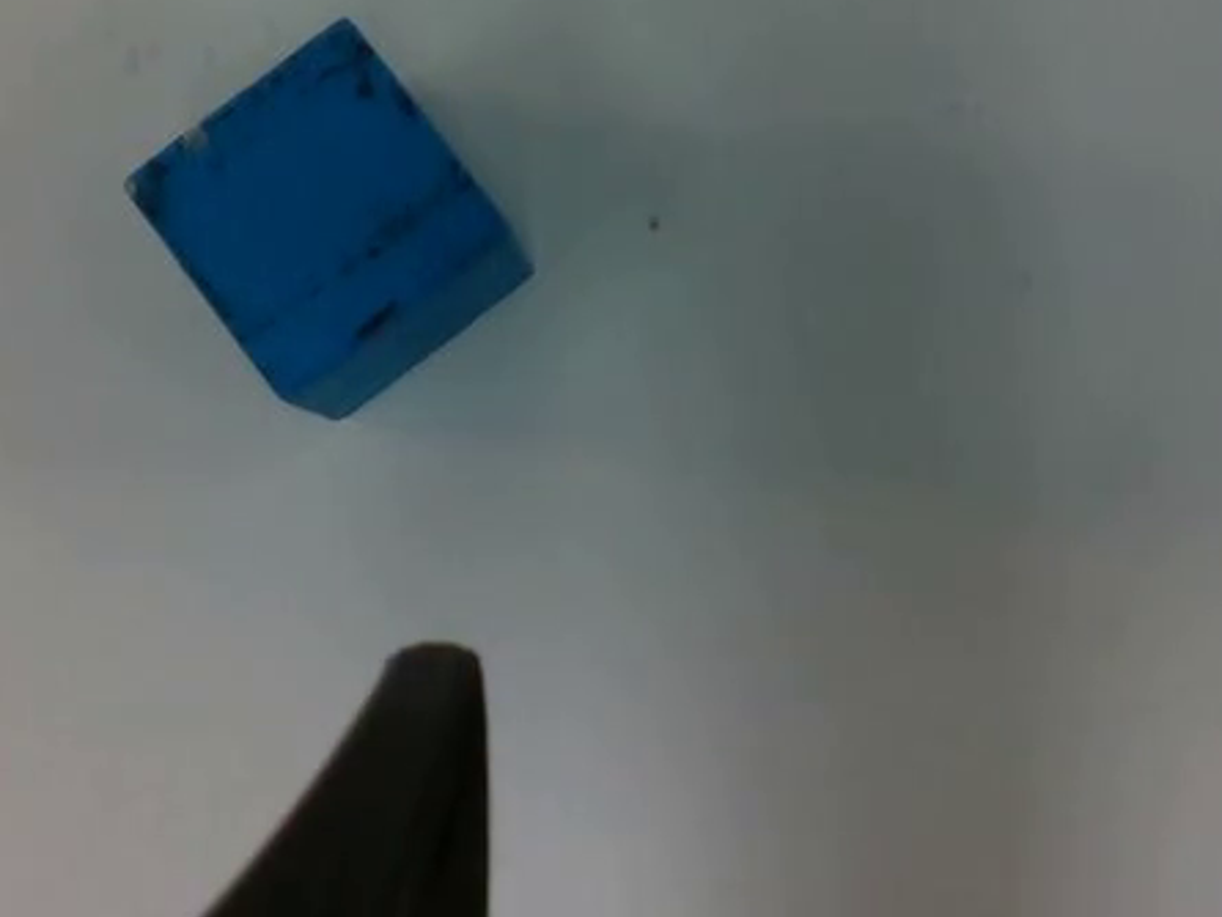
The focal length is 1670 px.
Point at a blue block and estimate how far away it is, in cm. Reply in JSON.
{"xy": [325, 221], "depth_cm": 28.6}
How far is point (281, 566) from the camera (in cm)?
32.6
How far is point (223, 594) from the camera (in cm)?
32.6
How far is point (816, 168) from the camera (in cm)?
33.1
